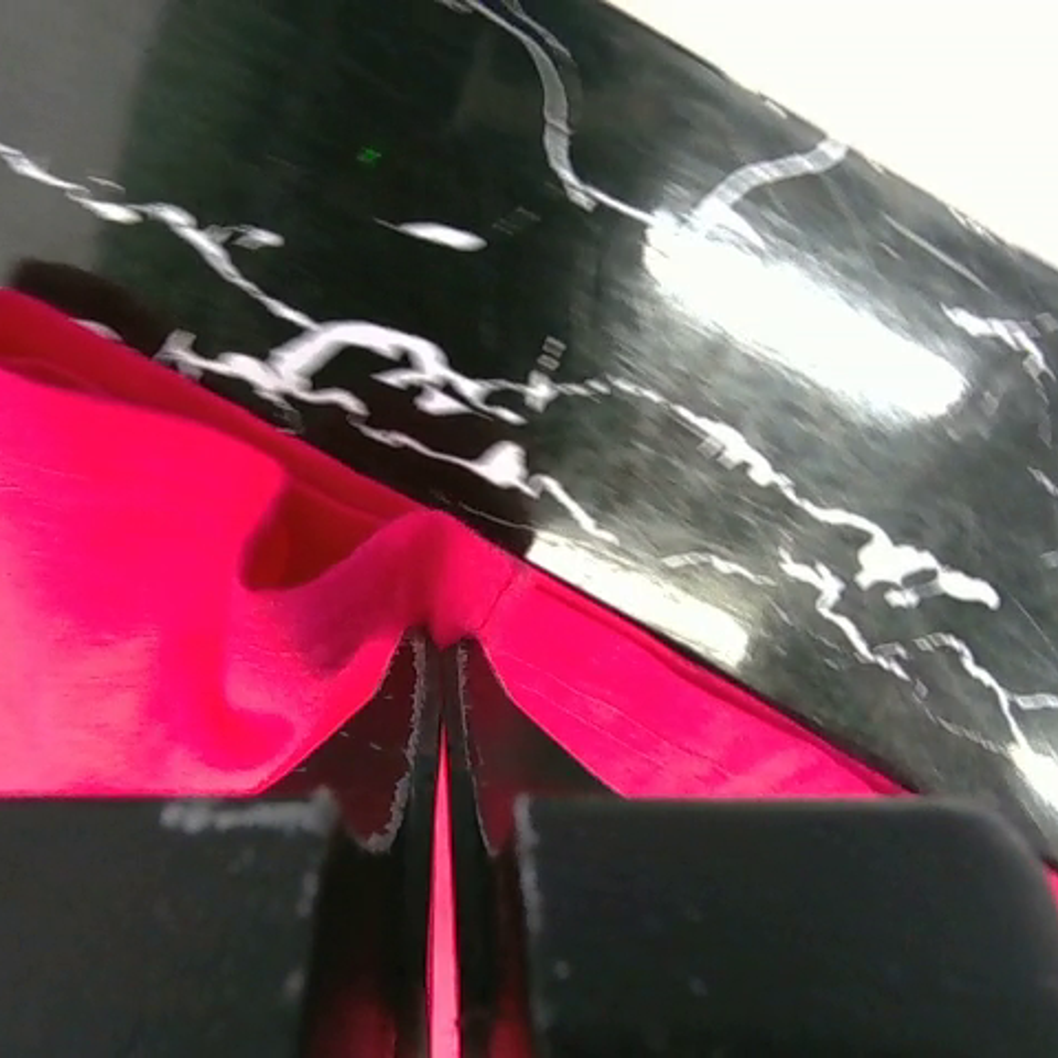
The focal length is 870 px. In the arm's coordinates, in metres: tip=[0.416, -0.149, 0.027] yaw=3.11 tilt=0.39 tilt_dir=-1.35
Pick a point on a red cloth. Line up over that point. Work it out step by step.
Red cloth: pixel (157, 596)
Where the gripper would land: (447, 619)
Offset right in the image ≈ -0.053 m
Offset up in the image ≈ 0.003 m
Image right, in the arm's axes = (cos(yaw), sin(yaw)) = (cos(3.11), sin(3.11)) = (-1.000, 0.032)
Image up, in the arm's axes = (-sin(yaw), cos(yaw)) = (-0.032, -1.000)
Move = offset right × image right + offset up × image up = -0.053 × (-1.000, 0.032) + 0.003 × (-0.032, -1.000) = (0.053, -0.005) m
Goal = tip + move = (0.416, -0.149) + (0.053, -0.005) = (0.469, -0.154) m
Distance to move = √(0.053² + (-0.005)²) = 0.053 m
Lined up already (within 0.02 m)? 0.053 ≥ 0.02, so no
